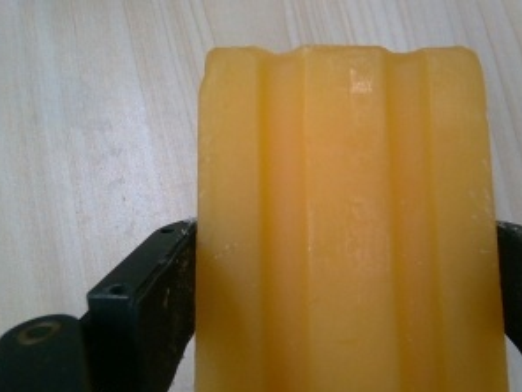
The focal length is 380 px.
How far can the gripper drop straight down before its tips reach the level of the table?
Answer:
6.0 cm
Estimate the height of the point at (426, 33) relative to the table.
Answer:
0.0 cm
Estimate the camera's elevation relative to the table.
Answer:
17.2 cm
